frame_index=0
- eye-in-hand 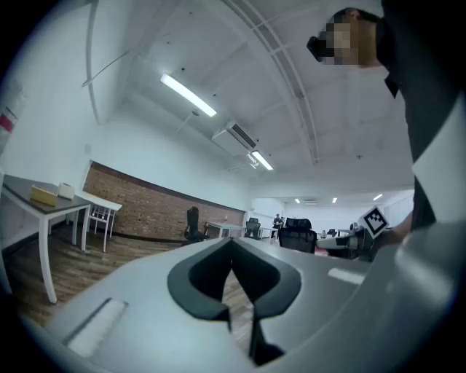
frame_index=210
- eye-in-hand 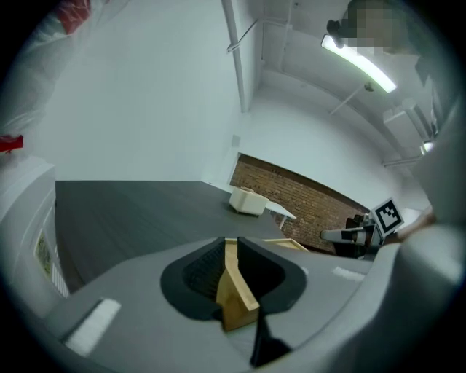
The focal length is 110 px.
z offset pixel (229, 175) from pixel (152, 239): 1.75 m
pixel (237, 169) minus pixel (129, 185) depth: 1.74 m
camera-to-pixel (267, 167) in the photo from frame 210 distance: 2.02 m
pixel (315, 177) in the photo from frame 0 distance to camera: 3.20 m
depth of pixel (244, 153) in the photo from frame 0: 2.83 m
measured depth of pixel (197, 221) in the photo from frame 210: 0.35 m
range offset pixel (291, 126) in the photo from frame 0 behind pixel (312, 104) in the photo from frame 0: 0.74 m
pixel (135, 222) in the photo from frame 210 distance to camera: 0.21 m
